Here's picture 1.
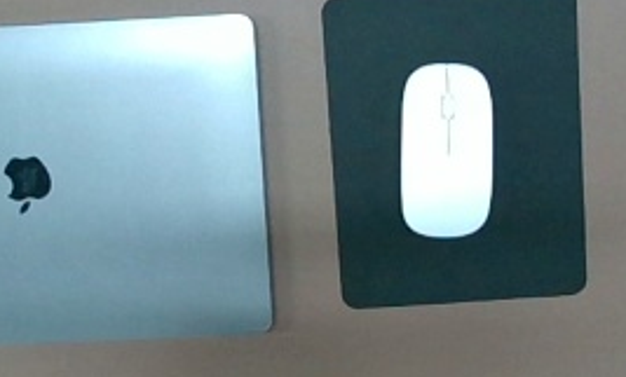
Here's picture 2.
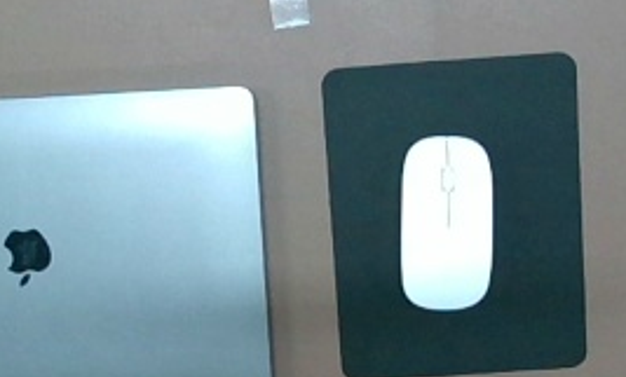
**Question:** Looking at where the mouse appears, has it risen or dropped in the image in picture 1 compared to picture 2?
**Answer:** risen

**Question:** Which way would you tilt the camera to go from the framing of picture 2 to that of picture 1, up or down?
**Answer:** down

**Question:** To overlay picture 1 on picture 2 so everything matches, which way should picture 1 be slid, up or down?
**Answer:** down

